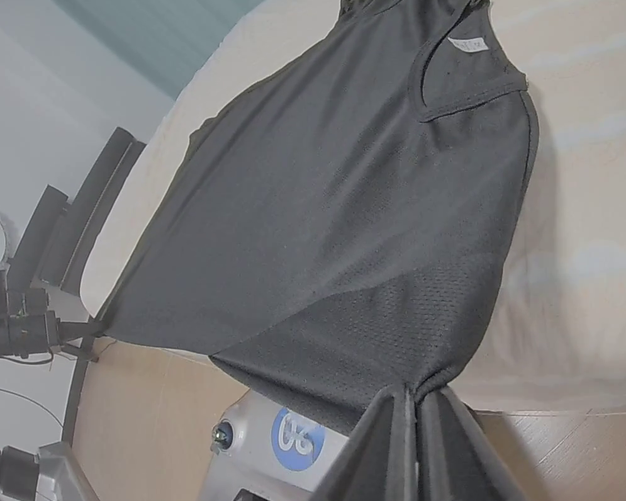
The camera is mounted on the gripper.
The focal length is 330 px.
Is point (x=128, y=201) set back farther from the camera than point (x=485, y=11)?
yes
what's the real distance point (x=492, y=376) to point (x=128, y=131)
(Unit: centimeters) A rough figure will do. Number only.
292
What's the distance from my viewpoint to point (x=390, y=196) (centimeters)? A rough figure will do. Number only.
20
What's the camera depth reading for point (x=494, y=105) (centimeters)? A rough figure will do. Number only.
16
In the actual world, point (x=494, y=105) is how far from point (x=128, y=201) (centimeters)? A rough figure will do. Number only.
99
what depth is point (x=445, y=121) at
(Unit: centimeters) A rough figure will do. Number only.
19
